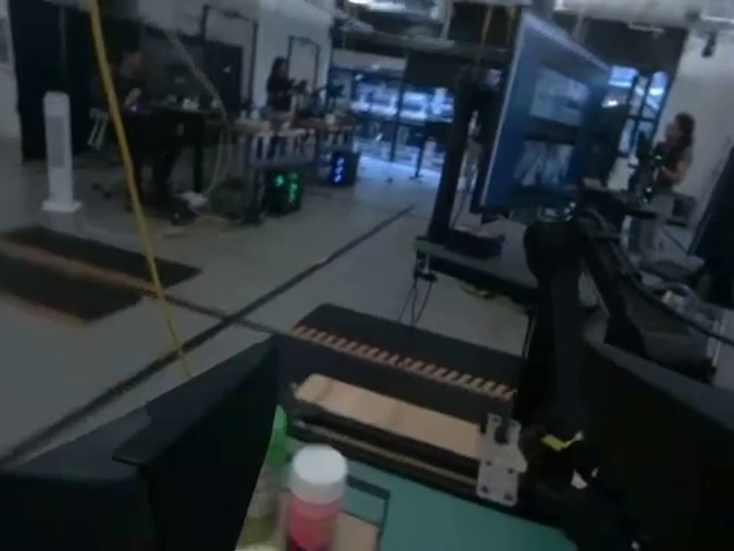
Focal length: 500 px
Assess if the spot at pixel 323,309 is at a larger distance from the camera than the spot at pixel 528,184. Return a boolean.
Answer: true
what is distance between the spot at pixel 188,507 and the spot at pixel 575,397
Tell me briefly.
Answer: Best guess: 0.58 m.
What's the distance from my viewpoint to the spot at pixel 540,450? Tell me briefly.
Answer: It's about 0.60 m away.
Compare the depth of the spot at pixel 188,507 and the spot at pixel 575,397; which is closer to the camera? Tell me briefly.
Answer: The spot at pixel 188,507 is closer to the camera.
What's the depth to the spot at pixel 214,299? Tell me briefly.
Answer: It's about 2.90 m away.
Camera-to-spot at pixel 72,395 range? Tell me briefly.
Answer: About 1.97 m.
